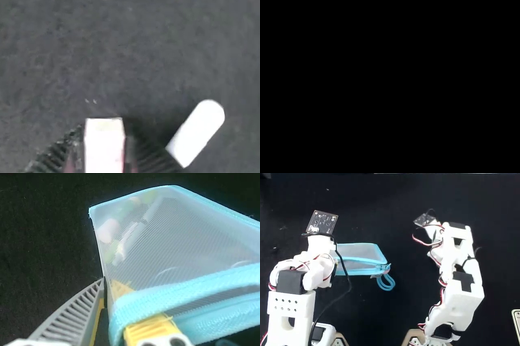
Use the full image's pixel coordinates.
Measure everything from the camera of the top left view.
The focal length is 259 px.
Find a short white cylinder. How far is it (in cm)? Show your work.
Position in the image: (196, 131)
Endpoints: (184, 122), (208, 141)
Span in the image = √((208 − 184)² + (141 − 122)²) = 31 px
Physical span ≈ 1.4 cm
Distance from the camera = focal length × physical span ÷ span in the image = 259 × 1.4 ÷ 31 = 11.7 cm
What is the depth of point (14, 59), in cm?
10.9
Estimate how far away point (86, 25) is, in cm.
10.2
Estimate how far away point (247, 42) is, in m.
0.104
